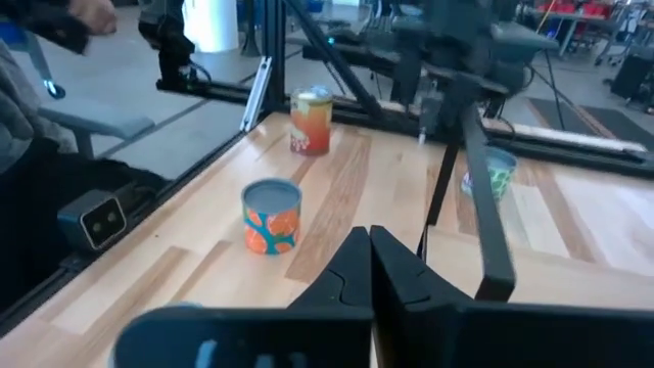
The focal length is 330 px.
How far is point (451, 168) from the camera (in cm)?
31.4
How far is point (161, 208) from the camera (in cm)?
41.3
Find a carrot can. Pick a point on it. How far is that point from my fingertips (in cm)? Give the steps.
Where the fingertips would meet: at (362, 243), depth ≈ 10.9 cm
Carrot can: at (312, 100), depth ≈ 50.4 cm
Forward = object depth - fingertip depth = 50.4 - 10.9 = 39.5 cm
Right of the fingertips ≈ -3.8 cm
Down from the fingertips ≈ -15.0 cm
Total distance = √(forward² + right² + down²) = √(39.5² + (-3.8)² + (-15.0)²) = 42.4 cm
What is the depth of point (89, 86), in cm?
316.5
